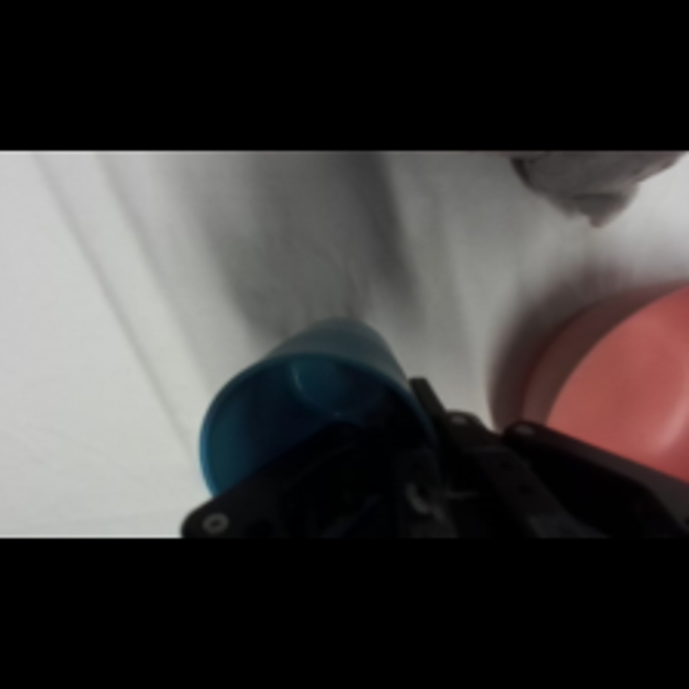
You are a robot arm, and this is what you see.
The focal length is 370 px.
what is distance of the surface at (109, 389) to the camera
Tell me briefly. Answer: The surface at (109, 389) appears at a camera distance of 0.239 meters.
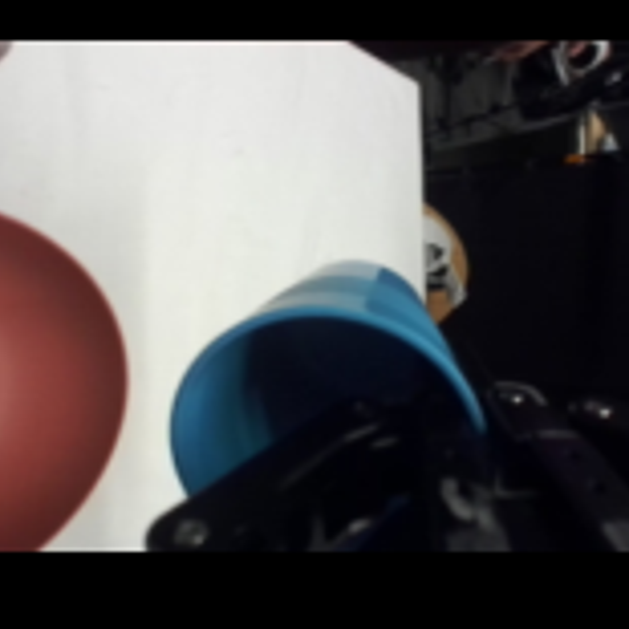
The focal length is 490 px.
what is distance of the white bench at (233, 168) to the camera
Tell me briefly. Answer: The white bench at (233, 168) appears at a camera distance of 0.412 meters.
